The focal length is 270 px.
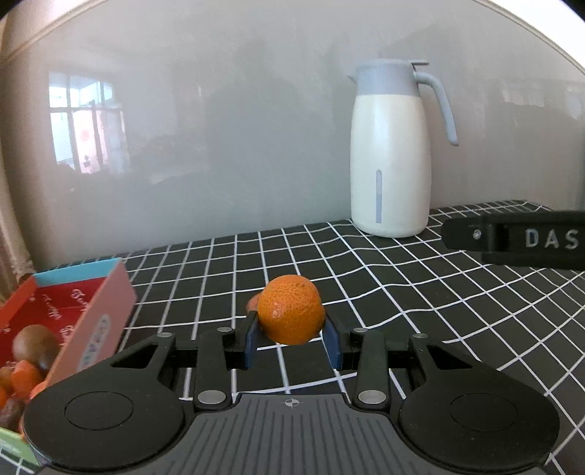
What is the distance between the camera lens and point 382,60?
0.932 feet

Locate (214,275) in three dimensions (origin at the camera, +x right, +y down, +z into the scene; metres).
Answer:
(-0.097, 0.028, 0.331)

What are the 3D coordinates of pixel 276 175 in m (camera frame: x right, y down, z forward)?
(-0.026, -0.127, 0.437)

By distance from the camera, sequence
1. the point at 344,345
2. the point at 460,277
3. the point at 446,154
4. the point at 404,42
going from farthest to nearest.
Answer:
1. the point at 446,154
2. the point at 404,42
3. the point at 460,277
4. the point at 344,345

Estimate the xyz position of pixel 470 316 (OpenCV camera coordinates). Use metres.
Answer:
(0.168, 0.060, 0.214)

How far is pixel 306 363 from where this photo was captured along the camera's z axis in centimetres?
19.7

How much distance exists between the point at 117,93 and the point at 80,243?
29.5 centimetres

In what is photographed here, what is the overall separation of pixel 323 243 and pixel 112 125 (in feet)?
1.34

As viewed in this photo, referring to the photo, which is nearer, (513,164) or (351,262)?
(351,262)

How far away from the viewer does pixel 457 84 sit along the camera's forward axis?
40.1cm

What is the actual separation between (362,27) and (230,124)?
0.968ft

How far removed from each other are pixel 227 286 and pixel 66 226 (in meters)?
0.40

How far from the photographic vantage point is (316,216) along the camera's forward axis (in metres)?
0.47

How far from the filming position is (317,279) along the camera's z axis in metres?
0.30

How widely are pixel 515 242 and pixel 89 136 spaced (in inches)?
22.08

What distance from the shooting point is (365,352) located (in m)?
0.09

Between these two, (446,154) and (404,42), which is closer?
(404,42)

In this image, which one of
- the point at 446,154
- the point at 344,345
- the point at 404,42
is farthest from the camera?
the point at 446,154

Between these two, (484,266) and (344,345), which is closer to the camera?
(344,345)

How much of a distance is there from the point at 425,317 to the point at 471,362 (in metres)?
0.17

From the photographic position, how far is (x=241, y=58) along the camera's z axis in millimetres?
351

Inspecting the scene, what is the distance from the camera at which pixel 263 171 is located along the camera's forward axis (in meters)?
0.43

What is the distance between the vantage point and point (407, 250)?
0.34 meters
